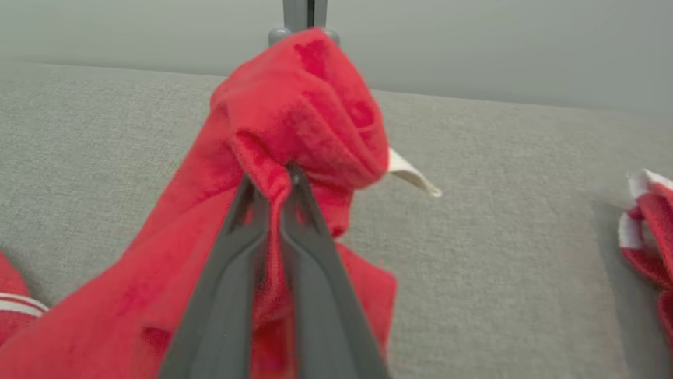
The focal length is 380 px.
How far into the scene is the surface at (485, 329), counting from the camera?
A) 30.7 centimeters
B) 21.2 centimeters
B) 21.2 centimeters
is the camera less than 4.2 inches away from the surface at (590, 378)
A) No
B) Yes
A) No
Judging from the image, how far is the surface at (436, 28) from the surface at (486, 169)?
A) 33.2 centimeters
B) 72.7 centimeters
A) 33.2 centimeters
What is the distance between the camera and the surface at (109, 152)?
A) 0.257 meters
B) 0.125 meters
A) 0.257 meters
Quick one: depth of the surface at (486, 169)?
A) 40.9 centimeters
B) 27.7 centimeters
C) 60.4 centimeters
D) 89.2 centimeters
B) 27.7 centimeters
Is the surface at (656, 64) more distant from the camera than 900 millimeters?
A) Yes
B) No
B) No
